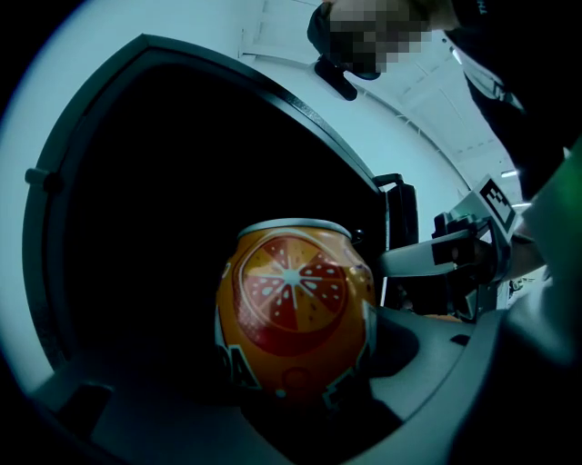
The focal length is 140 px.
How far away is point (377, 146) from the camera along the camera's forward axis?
3.494ft

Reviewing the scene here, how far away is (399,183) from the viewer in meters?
0.197

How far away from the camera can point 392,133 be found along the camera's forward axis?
1181mm

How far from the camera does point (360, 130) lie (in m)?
1.019

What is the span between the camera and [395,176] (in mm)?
199
